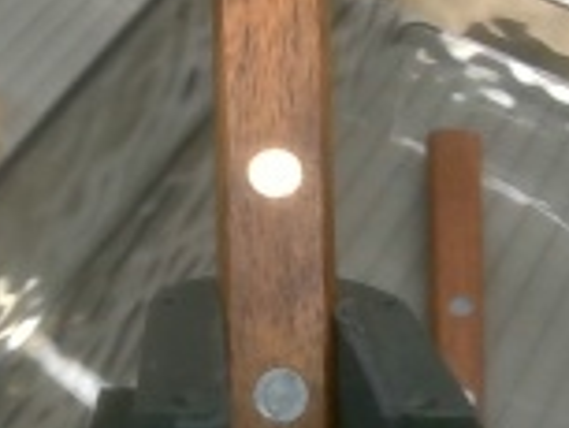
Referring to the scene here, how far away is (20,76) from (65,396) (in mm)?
119

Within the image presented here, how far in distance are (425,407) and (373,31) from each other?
0.210 metres

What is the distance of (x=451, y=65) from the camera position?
291mm

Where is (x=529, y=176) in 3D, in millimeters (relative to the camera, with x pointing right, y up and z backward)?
(77, 11, -268)

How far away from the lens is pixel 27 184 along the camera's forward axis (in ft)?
0.581

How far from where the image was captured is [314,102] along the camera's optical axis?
0.314ft

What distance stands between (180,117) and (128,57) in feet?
0.150

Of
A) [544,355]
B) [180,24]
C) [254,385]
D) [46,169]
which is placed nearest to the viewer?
[254,385]

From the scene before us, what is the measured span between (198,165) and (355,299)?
16.3cm

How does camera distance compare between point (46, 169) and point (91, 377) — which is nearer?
point (46, 169)

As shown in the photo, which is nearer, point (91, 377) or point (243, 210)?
point (243, 210)

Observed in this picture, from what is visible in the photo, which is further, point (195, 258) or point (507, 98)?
point (507, 98)

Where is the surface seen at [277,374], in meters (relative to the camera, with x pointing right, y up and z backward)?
(-0.001, -0.018, -0.090)

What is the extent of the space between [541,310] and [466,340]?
34 millimetres

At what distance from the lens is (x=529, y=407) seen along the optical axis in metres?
0.227

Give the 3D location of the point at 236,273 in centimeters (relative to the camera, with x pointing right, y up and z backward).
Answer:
(-0.6, -0.7, -9.2)

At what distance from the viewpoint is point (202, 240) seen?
0.811ft

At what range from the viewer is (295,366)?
91 mm

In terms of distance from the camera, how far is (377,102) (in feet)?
0.919

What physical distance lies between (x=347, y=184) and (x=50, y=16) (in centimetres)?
12.6

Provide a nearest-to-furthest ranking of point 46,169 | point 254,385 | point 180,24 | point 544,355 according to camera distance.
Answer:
1. point 254,385
2. point 46,169
3. point 180,24
4. point 544,355

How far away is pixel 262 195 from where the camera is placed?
0.094 meters

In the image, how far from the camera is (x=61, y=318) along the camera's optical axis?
22.6cm
